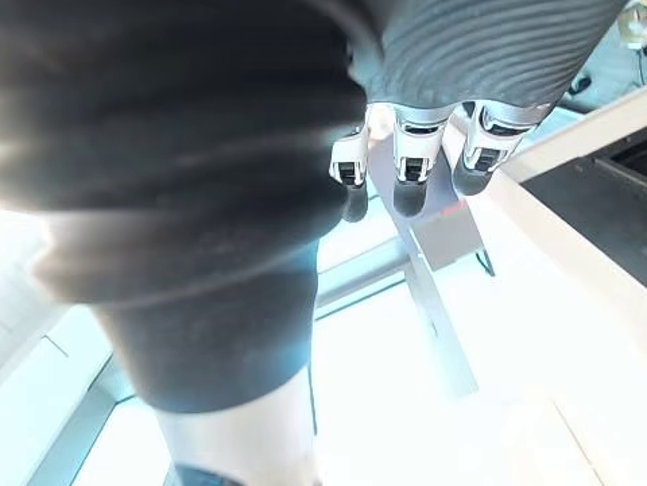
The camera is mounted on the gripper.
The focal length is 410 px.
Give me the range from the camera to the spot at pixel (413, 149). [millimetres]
172
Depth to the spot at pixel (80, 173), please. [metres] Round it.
0.05
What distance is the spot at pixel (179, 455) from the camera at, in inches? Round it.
3
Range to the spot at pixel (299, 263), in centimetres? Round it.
6
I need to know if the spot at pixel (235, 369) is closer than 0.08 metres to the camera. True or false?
true
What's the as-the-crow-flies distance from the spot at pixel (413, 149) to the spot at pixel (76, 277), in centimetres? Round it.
14
